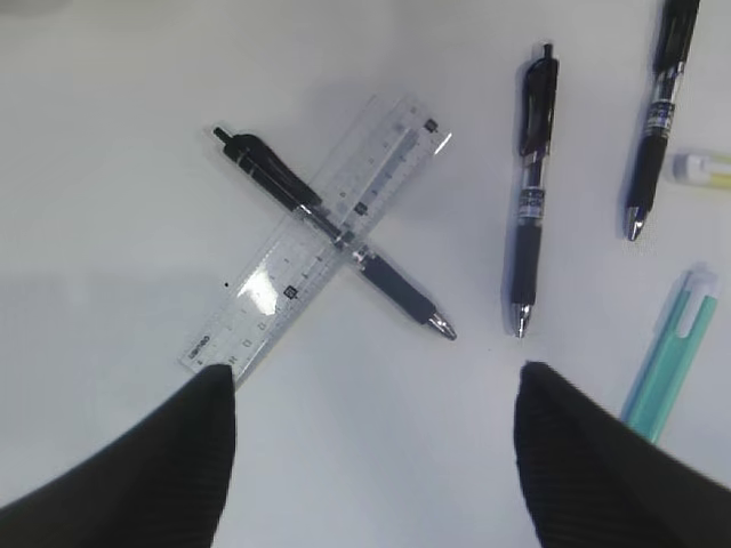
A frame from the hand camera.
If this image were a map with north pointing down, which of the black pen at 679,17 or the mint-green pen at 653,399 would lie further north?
the mint-green pen

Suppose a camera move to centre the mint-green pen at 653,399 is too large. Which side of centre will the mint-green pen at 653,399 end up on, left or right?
left

